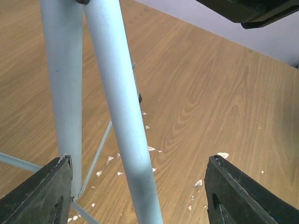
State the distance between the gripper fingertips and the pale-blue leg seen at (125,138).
about 1.4 centimetres

